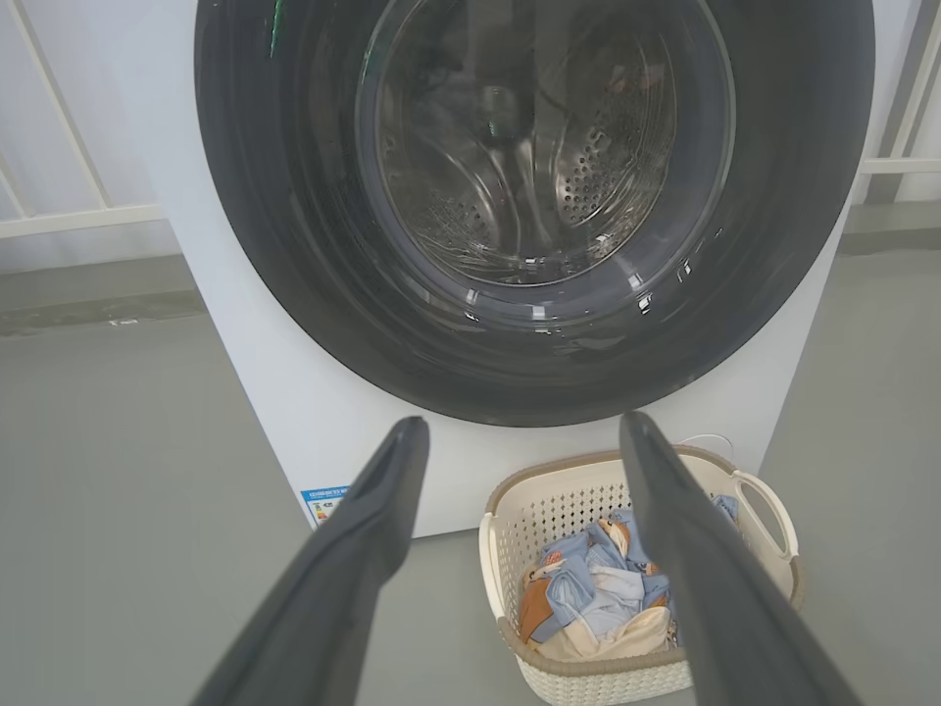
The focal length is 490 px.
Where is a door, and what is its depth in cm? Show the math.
Pixel: (304, 246)
Endpoints: (226, 213), (837, 213)
Apparent size = 837 - 226 = 611 px
True size ~ 46.0 cm
Distance from the camera = focal length * true size / apparent size = 490 * 46.0 / 611 = 36.9 cm
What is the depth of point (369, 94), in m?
0.34
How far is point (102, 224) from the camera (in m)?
1.03
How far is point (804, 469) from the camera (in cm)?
69.4
